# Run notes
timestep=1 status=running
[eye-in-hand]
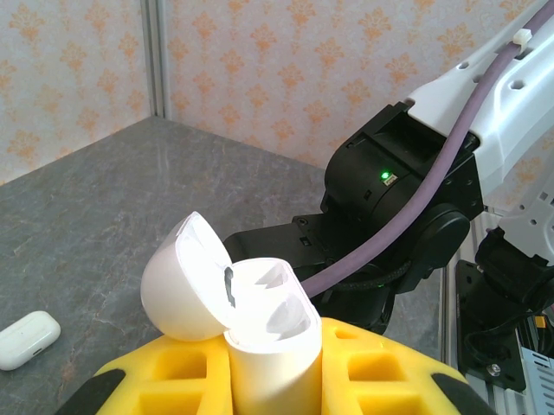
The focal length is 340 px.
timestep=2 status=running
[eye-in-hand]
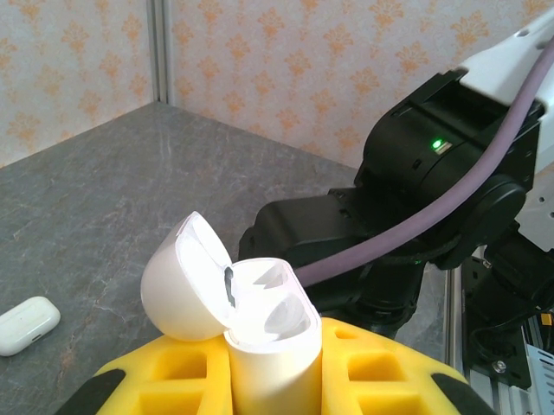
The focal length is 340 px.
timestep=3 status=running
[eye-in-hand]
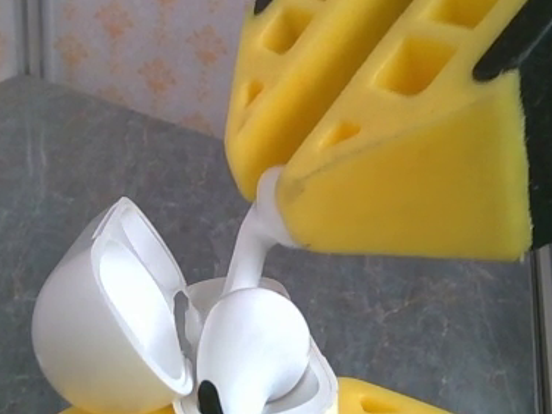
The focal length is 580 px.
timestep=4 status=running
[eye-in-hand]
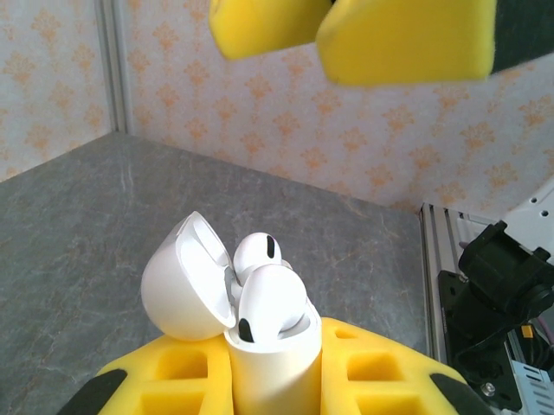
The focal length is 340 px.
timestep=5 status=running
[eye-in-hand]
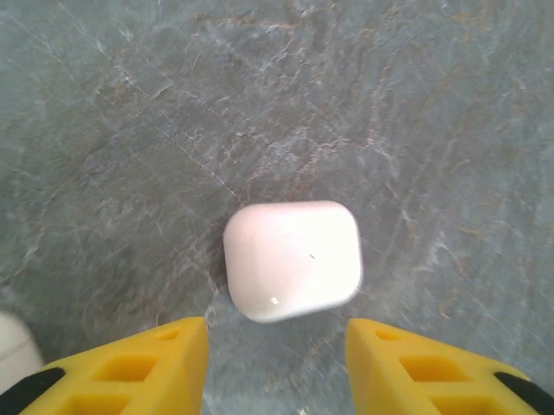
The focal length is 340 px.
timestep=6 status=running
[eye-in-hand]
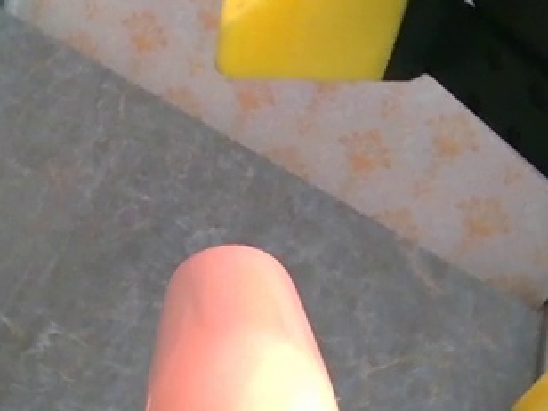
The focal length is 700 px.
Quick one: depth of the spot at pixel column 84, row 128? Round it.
Roughly 0.66 m
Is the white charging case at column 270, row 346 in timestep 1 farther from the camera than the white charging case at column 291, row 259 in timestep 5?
No
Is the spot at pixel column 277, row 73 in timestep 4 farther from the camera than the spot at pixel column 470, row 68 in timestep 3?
Yes
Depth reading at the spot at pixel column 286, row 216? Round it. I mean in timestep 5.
Roughly 0.13 m
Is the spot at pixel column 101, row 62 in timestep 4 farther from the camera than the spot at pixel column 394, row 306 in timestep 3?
Yes
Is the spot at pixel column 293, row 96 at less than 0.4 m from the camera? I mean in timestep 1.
No
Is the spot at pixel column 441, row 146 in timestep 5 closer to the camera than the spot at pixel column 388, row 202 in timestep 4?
Yes
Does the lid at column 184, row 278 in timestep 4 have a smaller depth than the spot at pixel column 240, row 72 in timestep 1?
Yes
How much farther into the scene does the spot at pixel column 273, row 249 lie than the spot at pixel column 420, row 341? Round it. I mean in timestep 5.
Roughly 0.05 m
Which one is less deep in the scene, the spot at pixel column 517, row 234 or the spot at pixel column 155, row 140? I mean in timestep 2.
The spot at pixel column 517, row 234
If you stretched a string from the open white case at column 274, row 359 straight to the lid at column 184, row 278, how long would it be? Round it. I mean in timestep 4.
Roughly 0.02 m
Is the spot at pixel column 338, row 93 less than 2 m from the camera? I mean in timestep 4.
Yes
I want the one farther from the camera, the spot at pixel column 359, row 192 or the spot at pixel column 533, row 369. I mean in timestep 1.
The spot at pixel column 533, row 369
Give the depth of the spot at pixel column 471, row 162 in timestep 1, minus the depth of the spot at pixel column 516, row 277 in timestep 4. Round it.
-0.17 m
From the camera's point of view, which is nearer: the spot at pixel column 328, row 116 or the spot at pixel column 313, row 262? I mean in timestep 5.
The spot at pixel column 313, row 262
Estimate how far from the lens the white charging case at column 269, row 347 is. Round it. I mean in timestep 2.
Roughly 0.07 m
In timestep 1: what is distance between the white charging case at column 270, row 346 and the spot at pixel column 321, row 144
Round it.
Roughly 0.74 m
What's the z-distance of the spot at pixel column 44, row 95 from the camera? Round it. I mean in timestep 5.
Roughly 0.12 m
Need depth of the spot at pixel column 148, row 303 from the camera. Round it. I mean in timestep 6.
Roughly 0.51 m
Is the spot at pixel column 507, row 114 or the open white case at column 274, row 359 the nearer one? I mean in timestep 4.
The open white case at column 274, row 359
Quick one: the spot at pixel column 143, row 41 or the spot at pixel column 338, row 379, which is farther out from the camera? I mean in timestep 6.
The spot at pixel column 143, row 41
